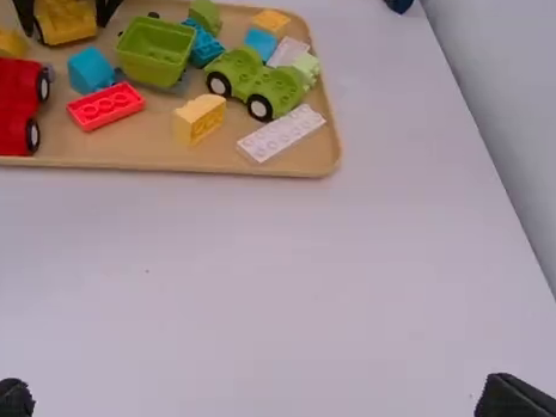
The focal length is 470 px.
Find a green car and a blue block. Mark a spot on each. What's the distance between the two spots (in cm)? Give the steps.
Green car: pixel (270, 93), depth ~ 45.5 cm
Blue block: pixel (90, 71), depth ~ 43.2 cm
Gap across the image ~ 16.8 cm
Depth gap = 45.5 - 43.2 = 2.3 cm
Distance = sqrt(gap across the image**2 + depth gap**2) = sqrt(16.8**2 + 2.3**2) = 17.0 cm
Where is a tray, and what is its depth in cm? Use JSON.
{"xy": [138, 142], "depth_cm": 42.6}
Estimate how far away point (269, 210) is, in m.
0.409
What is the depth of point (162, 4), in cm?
55.4
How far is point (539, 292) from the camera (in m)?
0.409
